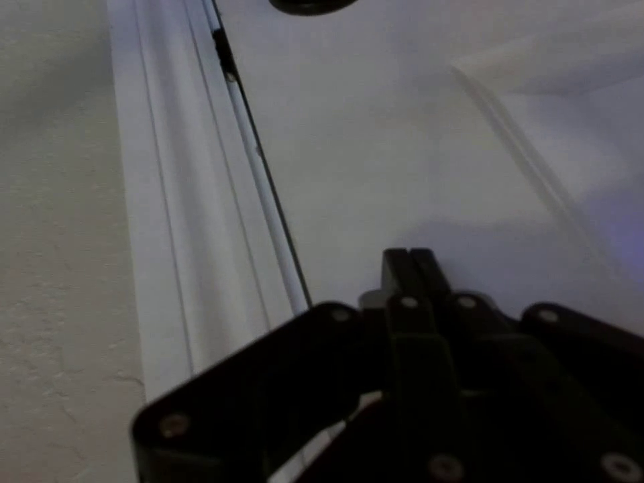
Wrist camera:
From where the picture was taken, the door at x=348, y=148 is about 9 in away.
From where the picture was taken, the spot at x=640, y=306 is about 7 in away.
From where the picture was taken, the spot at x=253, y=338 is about 8 in away.
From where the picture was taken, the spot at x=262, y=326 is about 8 in away.
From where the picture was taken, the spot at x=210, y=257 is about 9 in away.
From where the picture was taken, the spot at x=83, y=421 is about 8 in away.
